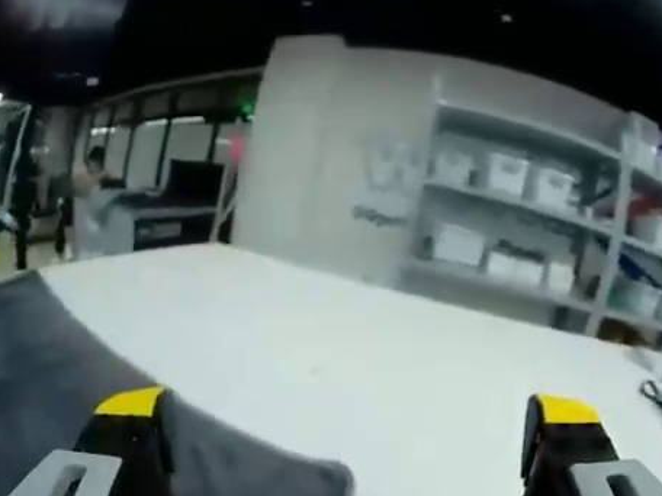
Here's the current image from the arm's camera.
Input: I wonder if the surface at [288, 97] is further away from the camera than the surface at [427, 267]. Reply YES or NO.
Output: YES
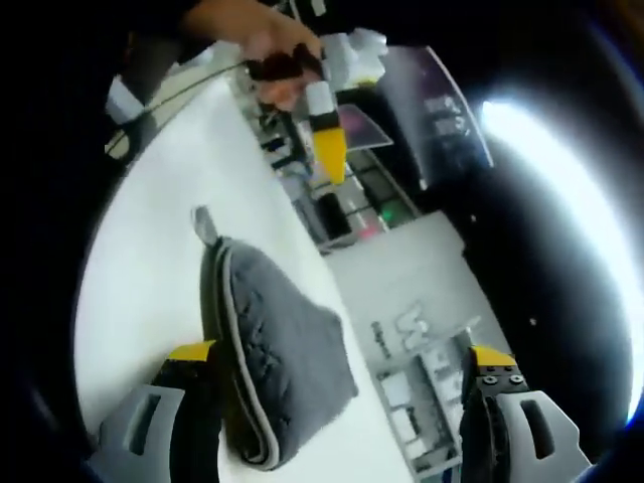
Input: I wonder if the surface at [208, 141] is further away from the camera than the surface at [450, 125]. Reply YES or NO.
Output: NO
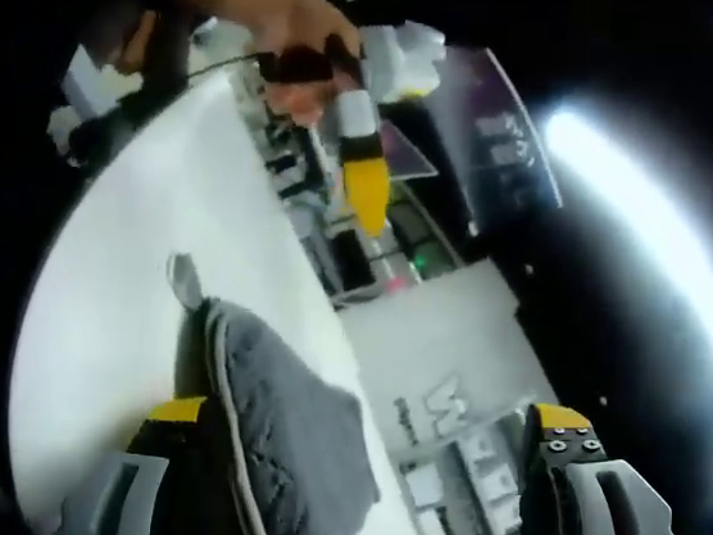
Input: I wonder if the surface at [523, 327] is further away from the camera than the surface at [426, 235]. Reply YES or NO.
Output: NO
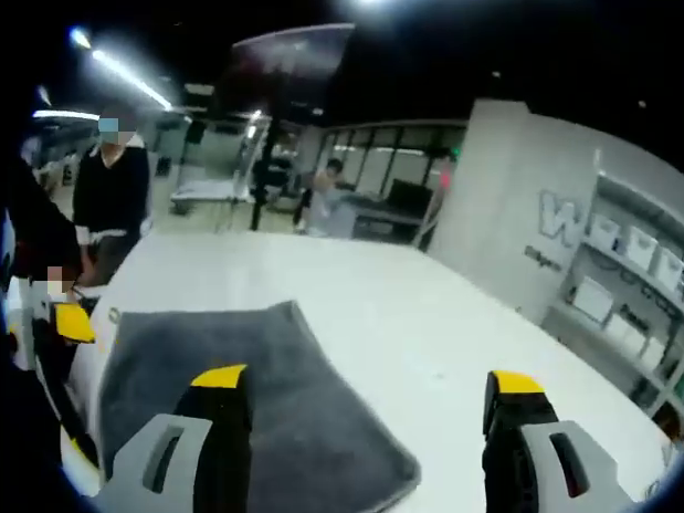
Input: I wonder if the surface at [542, 249] is further away from the camera than the surface at [494, 144]. Reply YES or NO.
Output: NO
